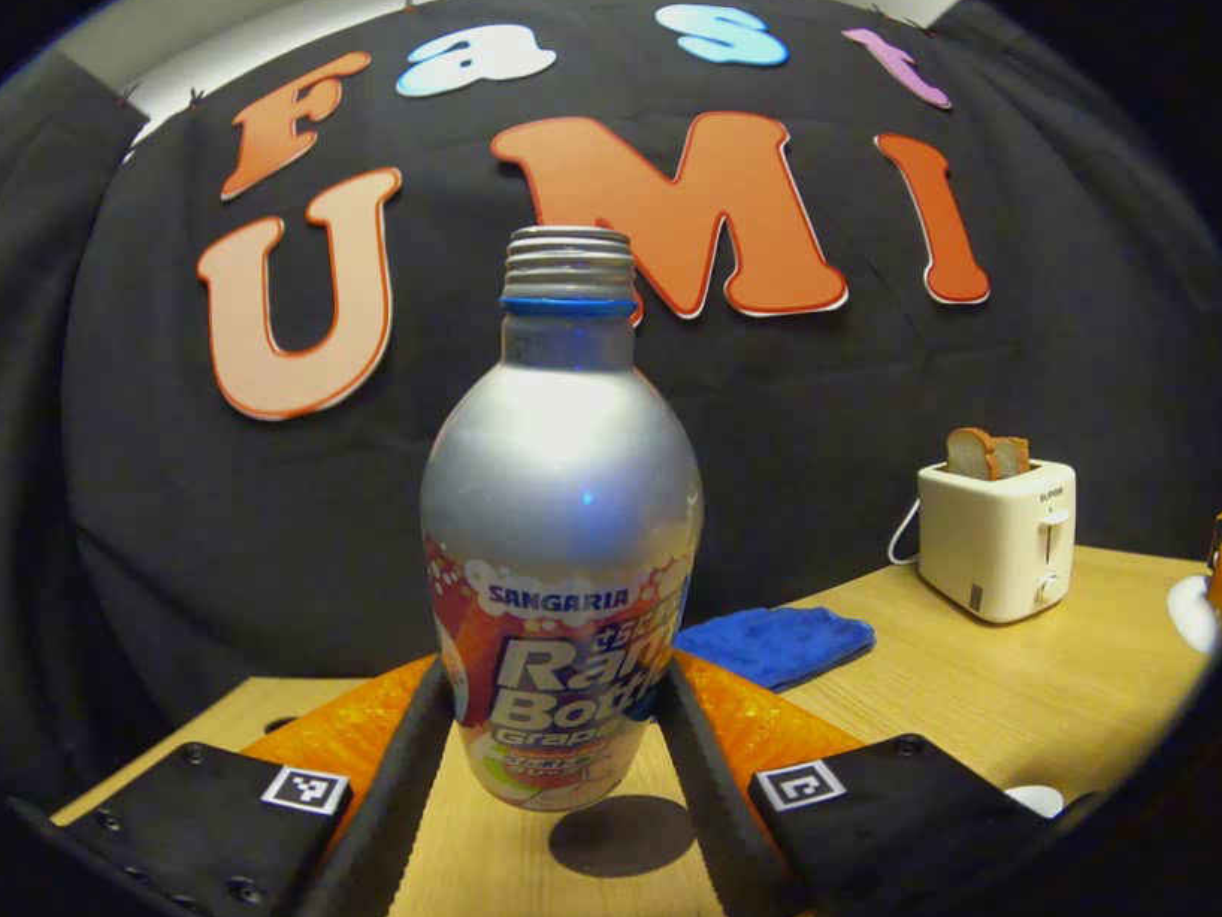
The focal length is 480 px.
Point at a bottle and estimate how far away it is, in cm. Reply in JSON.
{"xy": [559, 477], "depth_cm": 7.7}
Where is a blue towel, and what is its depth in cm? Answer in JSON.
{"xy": [777, 648], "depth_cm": 34.5}
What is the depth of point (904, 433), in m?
0.46
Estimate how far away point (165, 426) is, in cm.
43.7
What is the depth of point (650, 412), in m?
0.09
